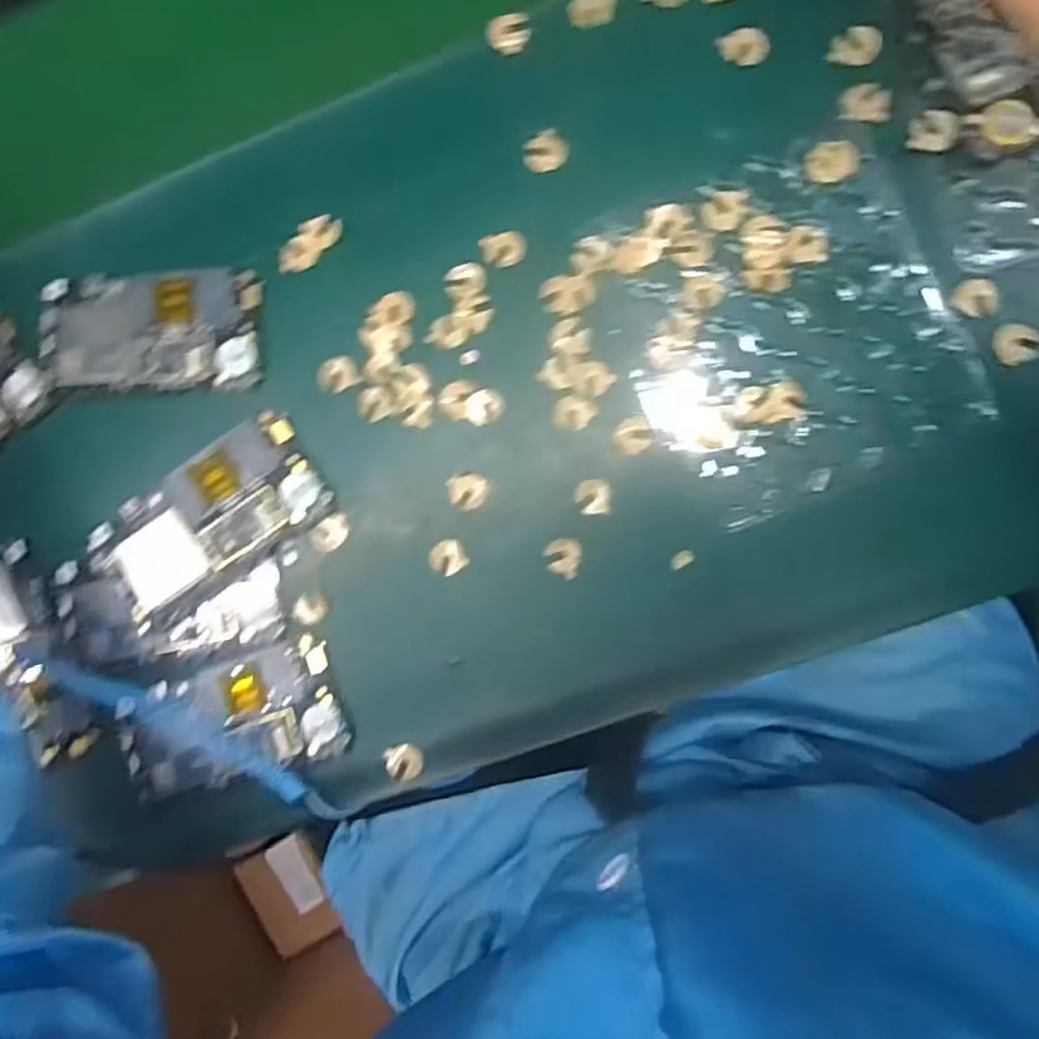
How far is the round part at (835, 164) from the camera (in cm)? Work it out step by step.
Endpoints: (803, 161), (860, 161)
True size: about 2.7 cm
Size in the image = 860 - 803 = 57 px
Focal length: about 780 px
Depth = focal length * true size / size in the image = 780 * 2.7 / 57 = 36.9 cm
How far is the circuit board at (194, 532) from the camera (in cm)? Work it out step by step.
Endpoints: (96, 570), (298, 440)
True size: about 12.9 cm
Size in the image = sqrt((298 - 96)^2 + (570 - 440)^2) = 240 px
Depth = focal length * true size / size in the image = 780 * 12.9 / 240 = 41.9 cm
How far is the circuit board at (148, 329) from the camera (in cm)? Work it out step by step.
Endpoints: (38, 334), (259, 334)
True size: about 12.1 cm
Size in the image = 259 - 38 = 221 px
Depth = focal length * true size / size in the image = 780 * 12.1 / 221 = 42.7 cm
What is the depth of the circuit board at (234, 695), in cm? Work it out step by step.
Endpoints: (123, 746), (334, 692)
True size: about 11.8 cm
Size in the image = sqrt((334 - 123)^2 + (746 - 692)^2) = 218 px
Depth = focal length * true size / size in the image = 780 * 11.8 / 218 = 42.2 cm
